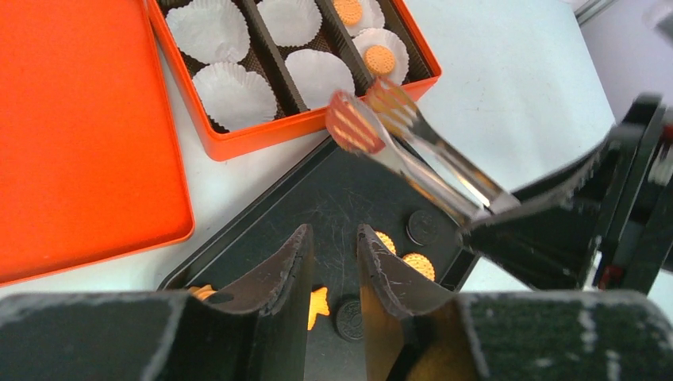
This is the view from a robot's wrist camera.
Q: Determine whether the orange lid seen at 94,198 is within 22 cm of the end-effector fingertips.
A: Nope
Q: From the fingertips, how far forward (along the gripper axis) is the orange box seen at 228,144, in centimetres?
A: 17.2 cm
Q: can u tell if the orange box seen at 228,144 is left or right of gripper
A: Left
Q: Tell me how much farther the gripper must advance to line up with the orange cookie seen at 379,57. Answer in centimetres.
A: 37.8 cm
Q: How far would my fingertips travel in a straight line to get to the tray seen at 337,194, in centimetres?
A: 26.3 cm
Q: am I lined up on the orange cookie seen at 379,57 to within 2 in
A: Nope
